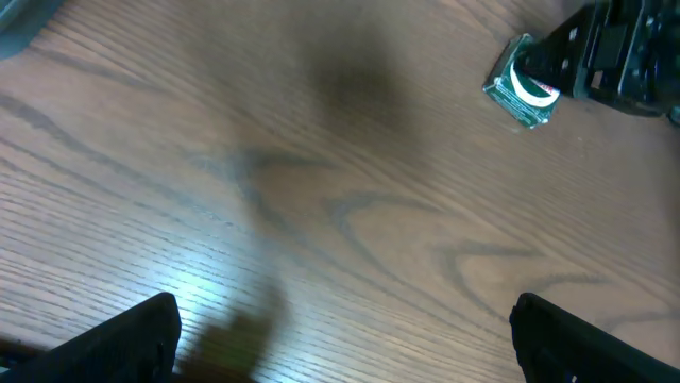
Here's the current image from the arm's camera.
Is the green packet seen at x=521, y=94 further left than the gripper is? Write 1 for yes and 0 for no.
0
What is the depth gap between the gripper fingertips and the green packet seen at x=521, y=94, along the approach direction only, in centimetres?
24.9 cm
